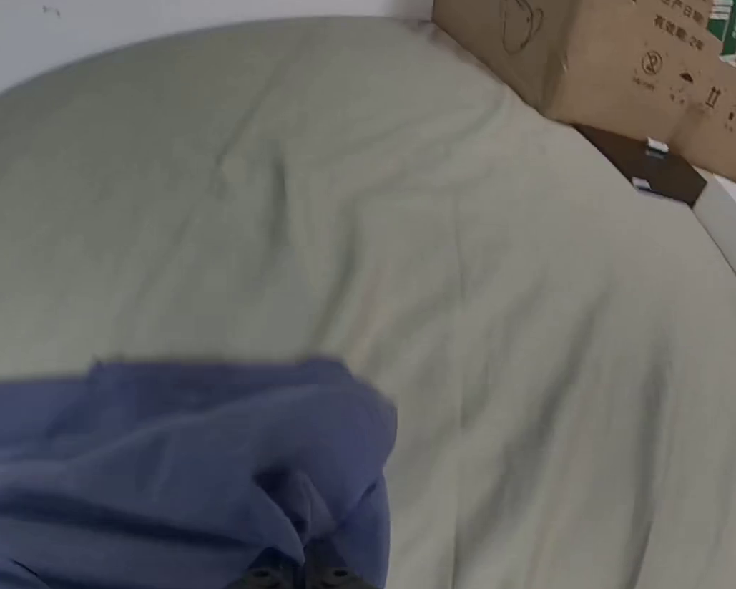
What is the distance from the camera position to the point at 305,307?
10.34 inches

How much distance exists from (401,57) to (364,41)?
0.11 metres

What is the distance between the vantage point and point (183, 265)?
281 mm

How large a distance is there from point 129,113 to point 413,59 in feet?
1.49

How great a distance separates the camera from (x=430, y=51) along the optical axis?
0.68 meters

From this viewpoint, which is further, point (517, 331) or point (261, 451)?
point (517, 331)

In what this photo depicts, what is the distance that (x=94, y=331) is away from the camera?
238 millimetres

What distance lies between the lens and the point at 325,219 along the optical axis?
0.32 meters

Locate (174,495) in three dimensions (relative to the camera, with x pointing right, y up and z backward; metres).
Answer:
(-0.088, -0.090, -0.155)

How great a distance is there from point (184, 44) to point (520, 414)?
0.91 m

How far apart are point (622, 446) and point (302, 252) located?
10.09 inches

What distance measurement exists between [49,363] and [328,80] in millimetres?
497

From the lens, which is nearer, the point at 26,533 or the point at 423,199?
the point at 26,533

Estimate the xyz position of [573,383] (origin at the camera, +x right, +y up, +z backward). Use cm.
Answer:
(13.8, -5.2, -24.7)

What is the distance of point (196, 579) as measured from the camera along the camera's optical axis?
0.431ft

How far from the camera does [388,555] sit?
0.539ft

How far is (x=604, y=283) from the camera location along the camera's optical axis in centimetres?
31.6

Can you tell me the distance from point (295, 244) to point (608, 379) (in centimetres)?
24.4

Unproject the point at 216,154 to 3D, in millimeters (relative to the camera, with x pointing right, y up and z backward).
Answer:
(-147, 149, -386)

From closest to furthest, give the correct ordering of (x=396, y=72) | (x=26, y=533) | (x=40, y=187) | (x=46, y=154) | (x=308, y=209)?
(x=26, y=533) < (x=308, y=209) < (x=40, y=187) < (x=46, y=154) < (x=396, y=72)

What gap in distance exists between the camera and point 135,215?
320 mm

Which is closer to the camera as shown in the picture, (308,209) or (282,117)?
(308,209)

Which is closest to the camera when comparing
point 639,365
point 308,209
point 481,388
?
point 481,388
